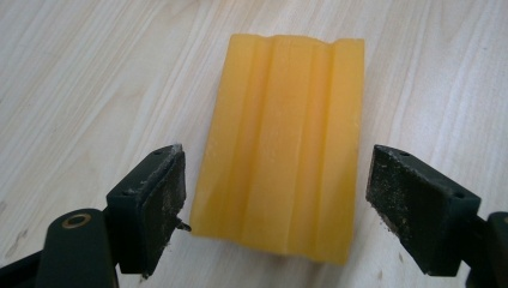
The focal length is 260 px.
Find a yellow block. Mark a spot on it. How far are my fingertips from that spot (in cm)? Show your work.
Where the fingertips would meet: pixel (276, 161), depth ≈ 11.4 cm
Yellow block: pixel (282, 144), depth ≈ 12.0 cm
Ahead = object depth - fingertip depth = 12.0 - 11.4 = 0.6 cm
Right of the fingertips ≈ 0.3 cm
Down from the fingertips ≈ -0.7 cm
Total distance = √(ahead² + right² + down²) = √(0.6² + 0.3² + (-0.7)²) = 1.0 cm
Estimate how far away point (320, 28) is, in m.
0.169
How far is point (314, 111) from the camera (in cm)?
12.2
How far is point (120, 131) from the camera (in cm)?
17.0
